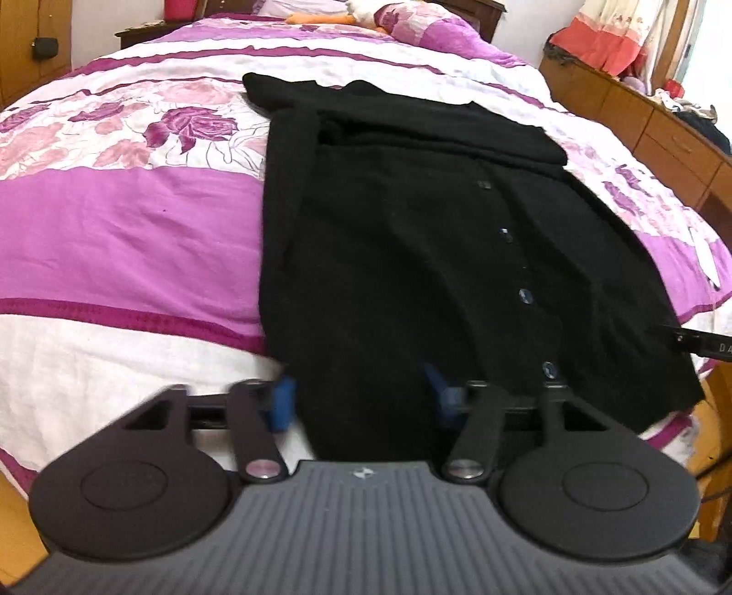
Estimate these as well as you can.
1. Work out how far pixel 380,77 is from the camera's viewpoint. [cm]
About 48.9 cm.
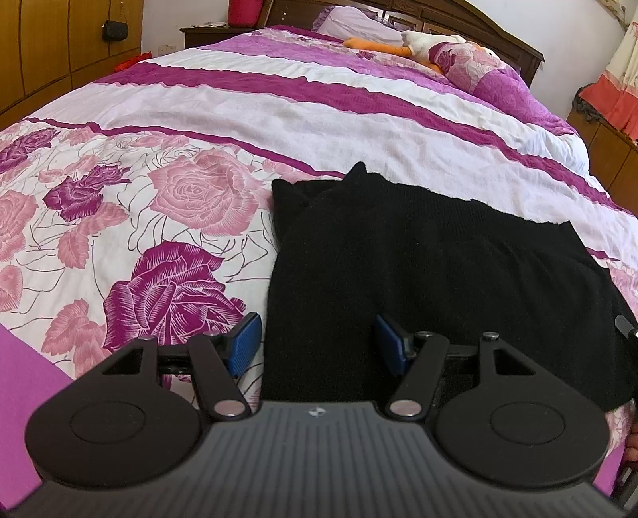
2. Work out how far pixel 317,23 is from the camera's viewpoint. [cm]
About 144.6 cm.
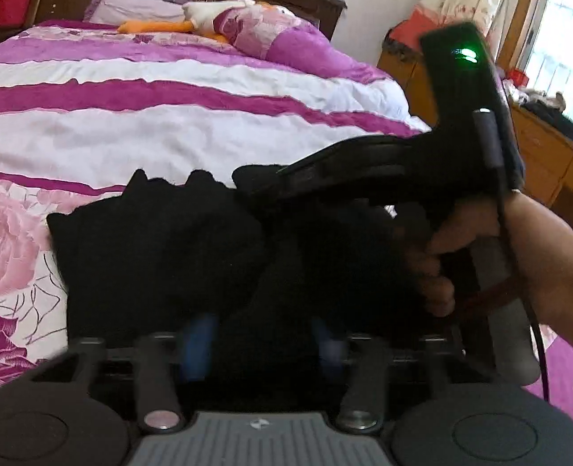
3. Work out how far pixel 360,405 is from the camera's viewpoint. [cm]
About 6.5 cm.
